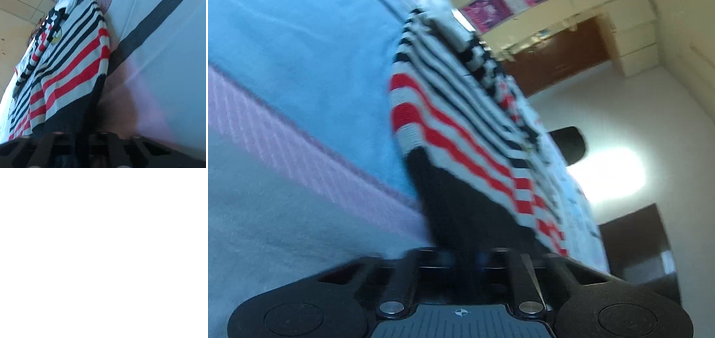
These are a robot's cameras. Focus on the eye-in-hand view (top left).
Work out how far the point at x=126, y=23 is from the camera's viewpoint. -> approximately 6.5 inches
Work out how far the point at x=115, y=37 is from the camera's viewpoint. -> approximately 6.8 inches
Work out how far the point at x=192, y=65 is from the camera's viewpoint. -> approximately 3.8 inches
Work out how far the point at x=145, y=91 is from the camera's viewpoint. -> approximately 4.7 inches
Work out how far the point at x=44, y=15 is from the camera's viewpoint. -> approximately 99.0 inches
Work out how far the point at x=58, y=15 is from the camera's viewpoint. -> approximately 14.6 inches
